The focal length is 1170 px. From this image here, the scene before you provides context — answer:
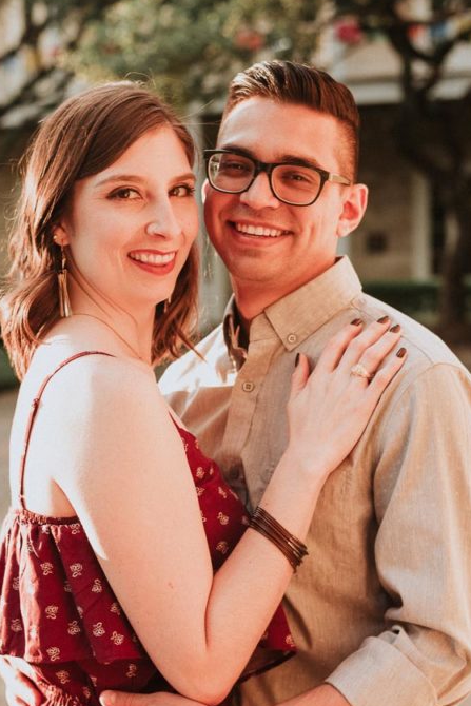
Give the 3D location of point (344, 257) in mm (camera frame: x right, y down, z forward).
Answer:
(177, -155, 1918)

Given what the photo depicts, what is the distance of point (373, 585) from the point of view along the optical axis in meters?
1.71

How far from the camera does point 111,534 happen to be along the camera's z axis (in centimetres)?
146

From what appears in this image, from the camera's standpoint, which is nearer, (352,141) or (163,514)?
(163,514)

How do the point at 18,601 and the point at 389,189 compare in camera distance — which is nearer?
the point at 18,601

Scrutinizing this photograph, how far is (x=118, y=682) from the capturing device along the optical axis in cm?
155

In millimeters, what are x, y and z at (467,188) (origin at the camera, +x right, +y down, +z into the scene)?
(3160, -2241, 16126)

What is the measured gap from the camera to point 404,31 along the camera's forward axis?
46.0 feet

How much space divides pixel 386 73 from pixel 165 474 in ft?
71.6

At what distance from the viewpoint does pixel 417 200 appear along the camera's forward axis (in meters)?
23.9

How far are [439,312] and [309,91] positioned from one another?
15.5 meters

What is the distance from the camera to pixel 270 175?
179 centimetres

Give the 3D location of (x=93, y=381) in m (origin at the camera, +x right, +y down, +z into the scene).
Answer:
(-0.18, 0.04, 1.51)

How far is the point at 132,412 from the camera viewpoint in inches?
58.4

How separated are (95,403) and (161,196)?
347mm

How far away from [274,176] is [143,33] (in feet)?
34.2

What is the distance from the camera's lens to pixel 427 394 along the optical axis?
1.61m

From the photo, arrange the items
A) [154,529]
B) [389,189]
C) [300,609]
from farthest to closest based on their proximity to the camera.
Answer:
[389,189]
[300,609]
[154,529]

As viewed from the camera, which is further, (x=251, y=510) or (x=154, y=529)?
(x=251, y=510)

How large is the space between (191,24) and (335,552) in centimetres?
1046

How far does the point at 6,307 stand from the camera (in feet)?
5.73

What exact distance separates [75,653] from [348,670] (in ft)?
1.21

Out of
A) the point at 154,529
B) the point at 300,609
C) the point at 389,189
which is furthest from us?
the point at 389,189
